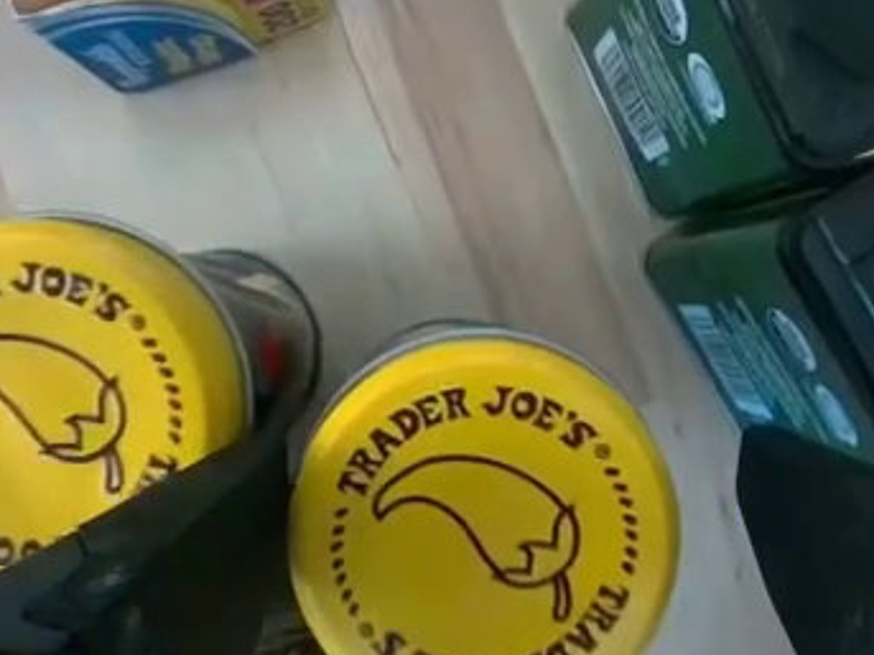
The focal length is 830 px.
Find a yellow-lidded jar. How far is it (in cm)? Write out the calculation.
Position in the image: (480, 521)
Edge pixels: (291, 503), (677, 558)
Apparent size = √((677 − 291)² + (558 − 503)²) = 390 px
Actual size ≈ 4.7 cm
Distance = focal length × actual size ÷ apparent size = 830 × 4.7 ÷ 390 = 10.0 cm
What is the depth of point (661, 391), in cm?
20.9
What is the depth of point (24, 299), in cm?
10.0
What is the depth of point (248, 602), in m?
0.089
